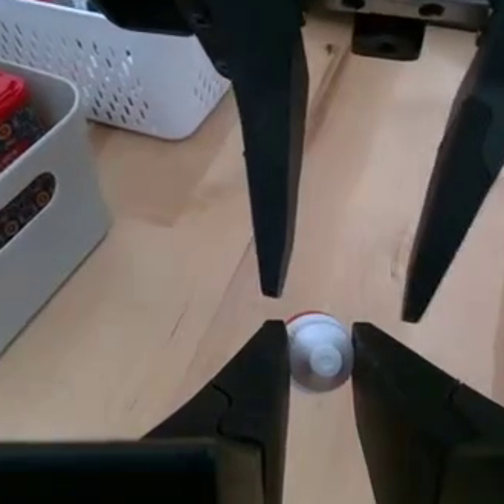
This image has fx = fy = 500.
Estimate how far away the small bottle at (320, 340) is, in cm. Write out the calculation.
Physical size ≈ 1.6 cm
Edge pixels: (318, 312), (324, 390)
Size in pixels = √((324 - 318)² + (390 - 312)²) = 78 px
Distance = focal length × physical size / size in pixels = 500 × 1.6 / 78 = 10.3 cm
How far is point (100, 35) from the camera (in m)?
0.267
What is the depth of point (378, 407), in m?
0.081
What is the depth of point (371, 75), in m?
0.367
